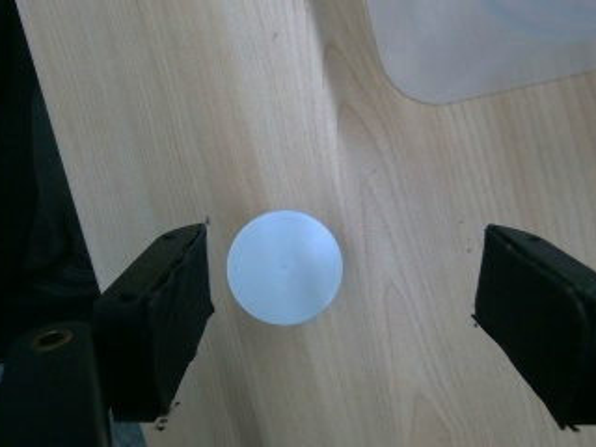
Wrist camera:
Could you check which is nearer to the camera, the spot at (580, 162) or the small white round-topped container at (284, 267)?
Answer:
small white round-topped container at (284, 267)
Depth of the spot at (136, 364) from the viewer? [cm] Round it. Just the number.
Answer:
7
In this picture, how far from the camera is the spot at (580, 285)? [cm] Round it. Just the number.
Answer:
7
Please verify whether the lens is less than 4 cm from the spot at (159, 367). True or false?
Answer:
False
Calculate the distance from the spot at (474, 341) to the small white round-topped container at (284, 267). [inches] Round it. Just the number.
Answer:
5
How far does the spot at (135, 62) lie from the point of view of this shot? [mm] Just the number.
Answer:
188
